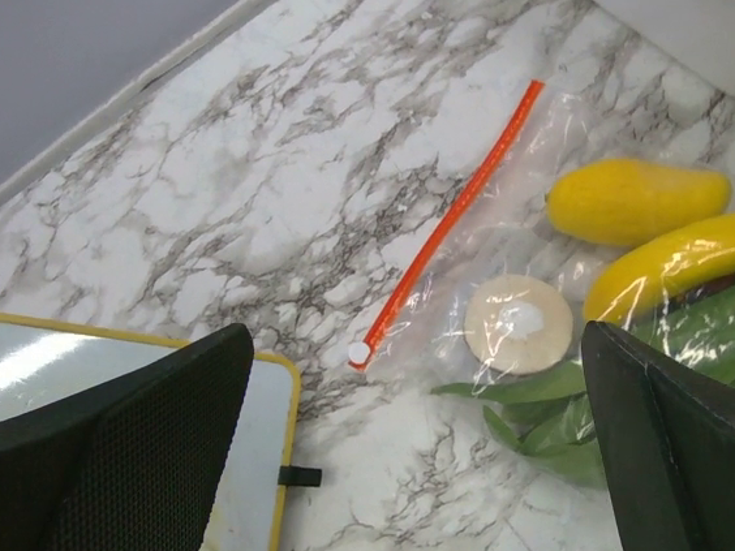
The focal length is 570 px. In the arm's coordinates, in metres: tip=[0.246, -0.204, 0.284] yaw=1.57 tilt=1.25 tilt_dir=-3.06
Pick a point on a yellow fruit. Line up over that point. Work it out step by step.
Yellow fruit: pixel (620, 202)
Where the gripper would land: (521, 416)
Gap right in the picture ≈ 0.076 m
Gap up in the picture ≈ 0.138 m
Picture right, in the arm's axes = (cos(yaw), sin(yaw)) = (cos(1.57), sin(1.57)) = (0.001, 1.000)
Picture up, in the arm's axes = (-sin(yaw), cos(yaw)) = (-1.000, 0.001)
Move = gap right · picture right + gap up · picture up = 0.076 · (0.001, 1.000) + 0.138 · (-1.000, 0.001) = (-0.138, 0.076) m
Target = tip + move = (0.246, -0.204) + (-0.138, 0.076) = (0.108, -0.128) m
Distance to move = √((-0.138)² + 0.076²) = 0.158 m
Lined up before moving (within 0.02 m)? 0.158 ≥ 0.02, so no
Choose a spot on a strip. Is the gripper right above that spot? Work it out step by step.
Strip: pixel (360, 353)
Where the gripper would land: (521, 416)
Gap right in the picture ≈ -0.129 m
Gap up in the picture ≈ 0.057 m
Picture right, in the arm's axes = (cos(yaw), sin(yaw)) = (cos(1.57), sin(1.57)) = (0.001, 1.000)
Picture up, in the arm's axes = (-sin(yaw), cos(yaw)) = (-1.000, 0.001)
Move = gap right · picture right + gap up · picture up = -0.129 · (0.001, 1.000) + 0.057 · (-1.000, 0.001) = (-0.057, -0.129) m
Target = tip + move = (0.246, -0.204) + (-0.057, -0.129) = (0.189, -0.333) m
Distance to move = √((-0.057)² + (-0.129)²) = 0.141 m
Lined up (within 0.02 m)? 0.141 ≥ 0.02, so no
